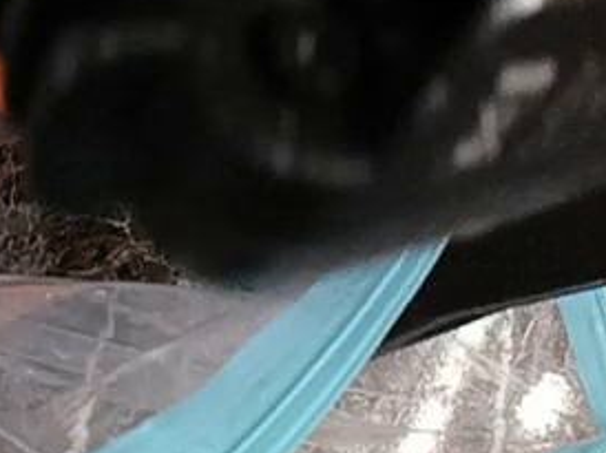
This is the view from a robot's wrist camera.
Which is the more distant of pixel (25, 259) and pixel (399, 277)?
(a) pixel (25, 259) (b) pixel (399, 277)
(a)
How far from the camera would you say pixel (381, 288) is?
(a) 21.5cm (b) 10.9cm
(b)
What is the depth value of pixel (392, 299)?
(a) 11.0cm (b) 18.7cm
(a)
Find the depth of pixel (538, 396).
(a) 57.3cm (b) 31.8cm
(b)
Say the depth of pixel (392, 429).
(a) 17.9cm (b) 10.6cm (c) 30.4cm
(c)
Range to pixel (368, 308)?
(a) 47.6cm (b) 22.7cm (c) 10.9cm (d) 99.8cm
(c)
